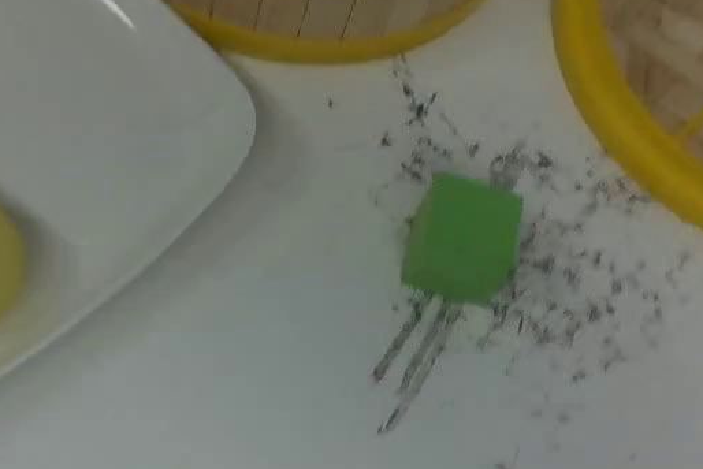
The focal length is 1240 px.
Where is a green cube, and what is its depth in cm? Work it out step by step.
Pixel: (460, 253)
Opposite edges: (447, 300), (480, 184)
Apparent span = sqrt((480 - 447)^2 + (300 - 184)^2) = 121 px
True span ≈ 4.3 cm
Distance = focal length * true span / apparent span = 1240 * 4.3 / 121 = 44.1 cm
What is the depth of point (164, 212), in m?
0.45
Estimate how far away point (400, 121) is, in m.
0.47
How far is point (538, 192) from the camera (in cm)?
47.2
